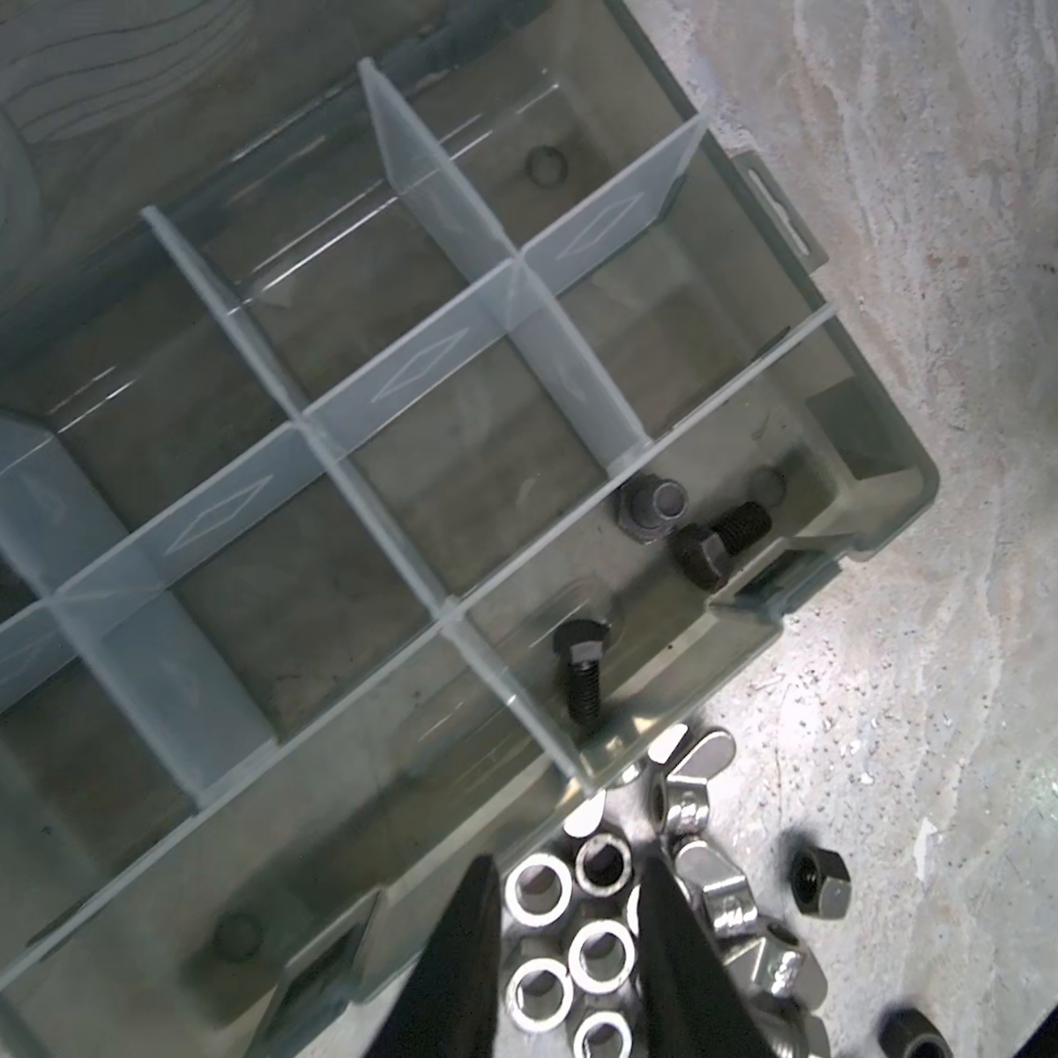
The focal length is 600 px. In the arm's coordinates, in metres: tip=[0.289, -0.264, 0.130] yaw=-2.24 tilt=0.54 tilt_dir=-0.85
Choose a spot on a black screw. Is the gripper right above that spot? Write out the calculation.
Black screw: at (583, 637)
Going straight down, the gripper lands at: (536, 763)
Gap right in the picture ≈ 0.018 m
Gap up in the picture ≈ 0.028 m
Picture right, in the arm's axes = (cos(yaw), sin(yaw)) = (cos(-2.24), sin(-2.24)) = (-0.620, -0.784)
Picture up, in the arm's axes = (-sin(yaw), cos(yaw)) = (0.784, -0.620)
Move = gap right × picture right + gap up × picture up = 0.018 × (-0.620, -0.784) + 0.028 × (0.784, -0.620) = (0.011, -0.031) m
Goal = tip + move = (0.289, -0.264) + (0.011, -0.031) = (0.300, -0.295) m
Distance to move = √(0.011² + (-0.031)²) = 0.033 m
Lined up (within 0.02 m)? 0.033 ≥ 0.02, so no
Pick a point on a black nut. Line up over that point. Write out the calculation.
Black nut: at (818, 872)
Going straight down, the gripper lands at: (536, 763)
Gap right in the picture ≈ 0.104 m
Gap up in the picture ≈ -0.052 m
Picture right, in the arm's axes = (cos(yaw), sin(yaw)) = (cos(-2.24), sin(-2.24)) = (-0.620, -0.784)
Picture up, in the arm's axes = (-sin(yaw), cos(yaw)) = (0.784, -0.620)
Move = gap right × picture right + gap up × picture up = 0.104 × (-0.620, -0.784) + (-0.052) × (0.784, -0.620) = (-0.105, -0.049) m
Goal = tip + move = (0.289, -0.264) + (-0.105, -0.049) = (0.184, -0.313) m
Distance to move = √((-0.105)² + (-0.049)²) = 0.116 m
Already lined up (within 0.02 m)? 0.116 ≥ 0.02, so no
